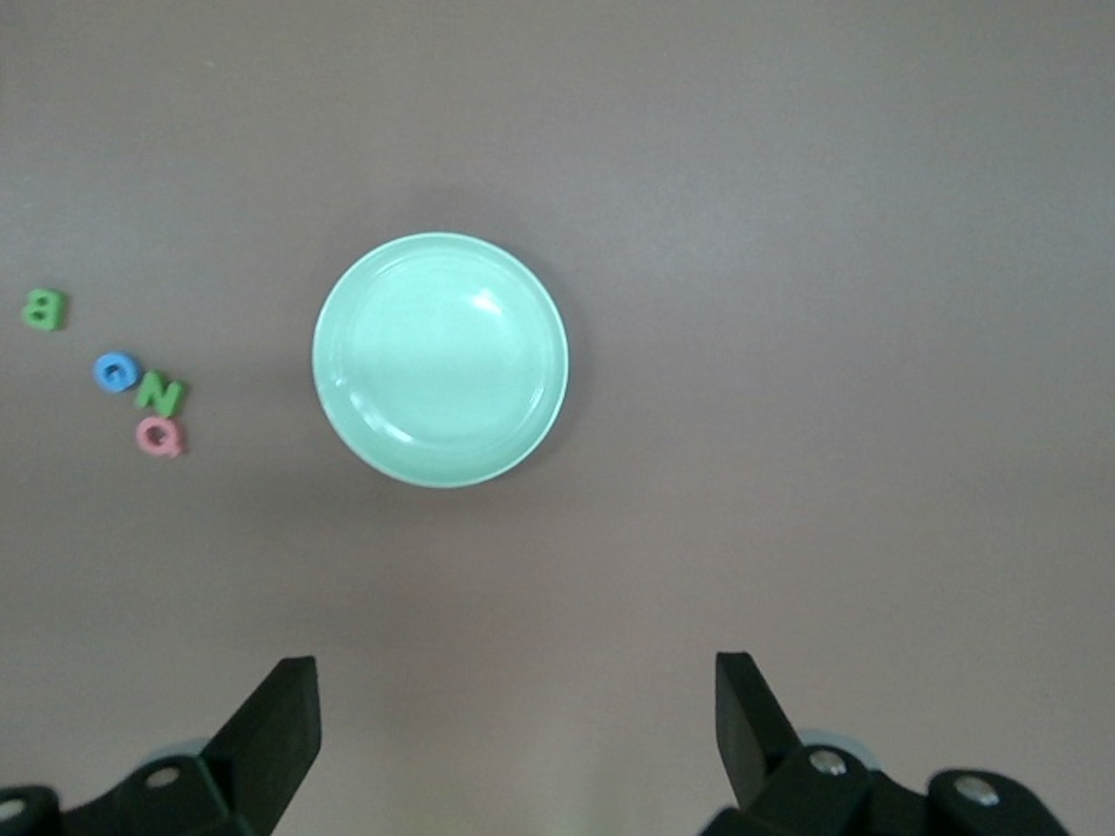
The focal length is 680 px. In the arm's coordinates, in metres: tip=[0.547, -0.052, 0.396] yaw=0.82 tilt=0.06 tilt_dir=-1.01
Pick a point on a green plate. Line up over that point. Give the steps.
Green plate: at (439, 338)
Spot straight below the gripper: (550, 411)
Offset right in the picture ≈ -0.089 m
Offset up in the picture ≈ 0.058 m
Picture right, in the arm's axes = (cos(yaw), sin(yaw)) = (cos(0.82), sin(0.82)) = (0.682, 0.731)
Picture up, in the arm's axes = (-sin(yaw), cos(yaw)) = (-0.731, 0.682)
Move = offset right * picture right + offset up * picture up = -0.089 * (0.682, 0.731) + 0.058 * (-0.731, 0.682) = (-0.103, -0.026) m
Target = tip + move = (0.547, -0.052) + (-0.103, -0.026) = (0.444, -0.078) m
Length of the move = sqrt((-0.103)^2 + (-0.026)^2) = 0.106 m
Already lined up (within 0.02 m)? 0.106 >= 0.02, so no
